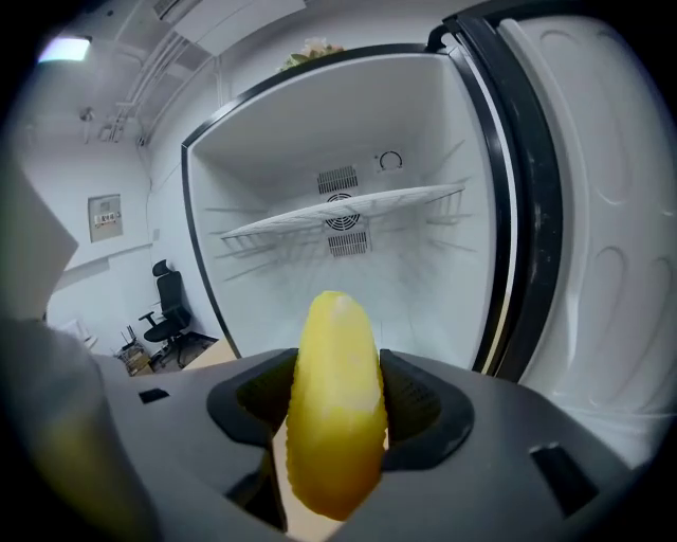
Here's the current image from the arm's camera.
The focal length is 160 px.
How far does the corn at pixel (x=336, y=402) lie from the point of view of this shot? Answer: Looks like 0.069 m.
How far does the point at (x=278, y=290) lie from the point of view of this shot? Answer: Looks like 0.373 m.
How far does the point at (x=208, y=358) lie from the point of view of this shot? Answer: Looks like 0.364 m.
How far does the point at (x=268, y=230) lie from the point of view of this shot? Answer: Looks like 0.293 m.
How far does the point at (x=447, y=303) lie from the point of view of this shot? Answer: Looks like 0.235 m.
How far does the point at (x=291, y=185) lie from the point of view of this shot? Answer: Looks like 0.340 m.
